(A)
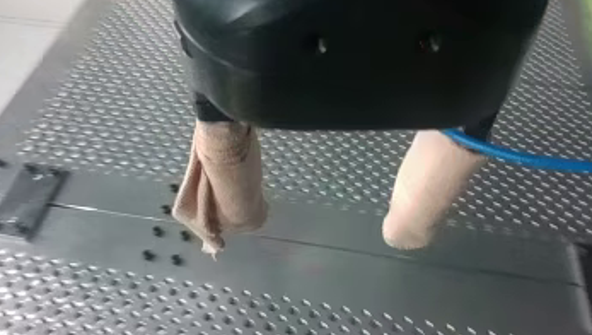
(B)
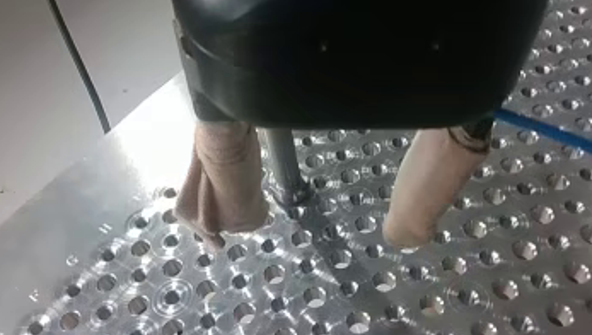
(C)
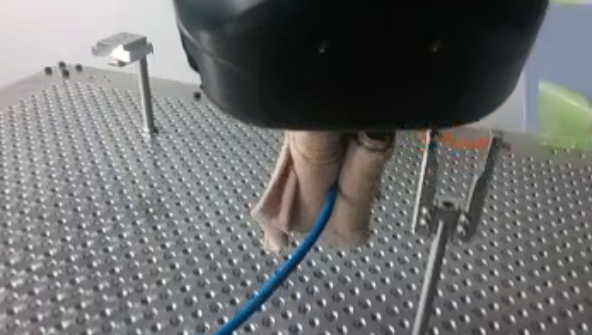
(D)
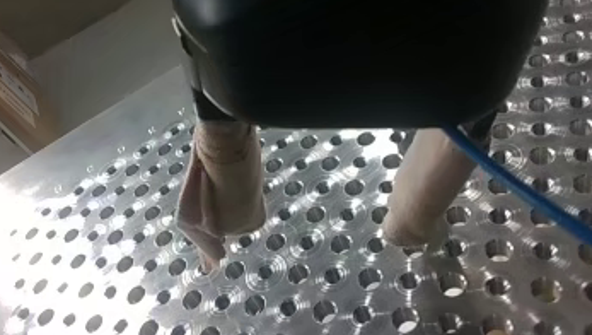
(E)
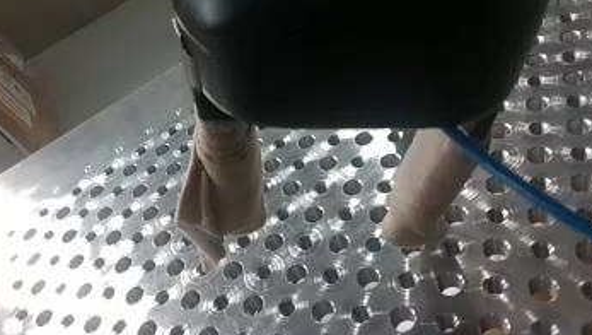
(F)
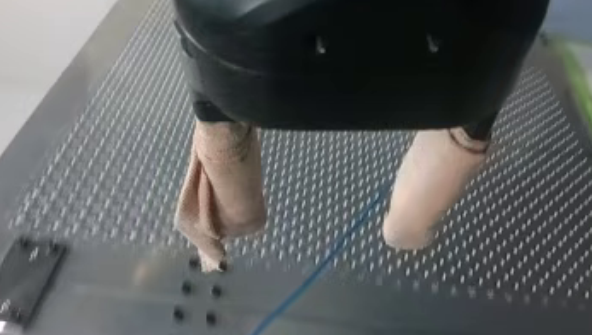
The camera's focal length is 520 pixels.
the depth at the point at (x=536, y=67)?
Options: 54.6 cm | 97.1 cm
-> 97.1 cm
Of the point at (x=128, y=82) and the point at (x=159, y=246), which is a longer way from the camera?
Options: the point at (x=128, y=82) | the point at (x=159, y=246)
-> the point at (x=128, y=82)
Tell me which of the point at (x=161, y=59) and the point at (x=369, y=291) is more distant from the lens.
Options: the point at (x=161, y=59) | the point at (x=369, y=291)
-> the point at (x=161, y=59)
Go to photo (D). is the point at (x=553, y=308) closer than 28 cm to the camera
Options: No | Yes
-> Yes
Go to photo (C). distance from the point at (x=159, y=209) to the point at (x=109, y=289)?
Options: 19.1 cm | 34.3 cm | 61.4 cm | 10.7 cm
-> 10.7 cm
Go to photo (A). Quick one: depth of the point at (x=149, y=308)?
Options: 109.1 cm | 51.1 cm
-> 51.1 cm
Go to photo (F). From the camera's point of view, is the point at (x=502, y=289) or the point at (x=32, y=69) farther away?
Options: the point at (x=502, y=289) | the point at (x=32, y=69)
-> the point at (x=32, y=69)
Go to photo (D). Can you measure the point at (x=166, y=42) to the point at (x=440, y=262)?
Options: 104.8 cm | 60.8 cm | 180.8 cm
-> 180.8 cm
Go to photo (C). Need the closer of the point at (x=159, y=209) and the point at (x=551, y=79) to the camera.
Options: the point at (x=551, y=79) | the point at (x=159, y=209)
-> the point at (x=159, y=209)
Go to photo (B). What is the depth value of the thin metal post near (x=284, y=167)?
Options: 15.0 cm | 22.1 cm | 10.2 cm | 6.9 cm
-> 22.1 cm
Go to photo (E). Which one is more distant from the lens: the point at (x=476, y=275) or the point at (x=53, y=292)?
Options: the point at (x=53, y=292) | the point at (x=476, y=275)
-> the point at (x=53, y=292)
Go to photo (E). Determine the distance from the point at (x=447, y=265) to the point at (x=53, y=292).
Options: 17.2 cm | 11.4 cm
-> 17.2 cm
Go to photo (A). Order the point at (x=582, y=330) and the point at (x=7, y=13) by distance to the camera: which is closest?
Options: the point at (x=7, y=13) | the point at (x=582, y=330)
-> the point at (x=582, y=330)
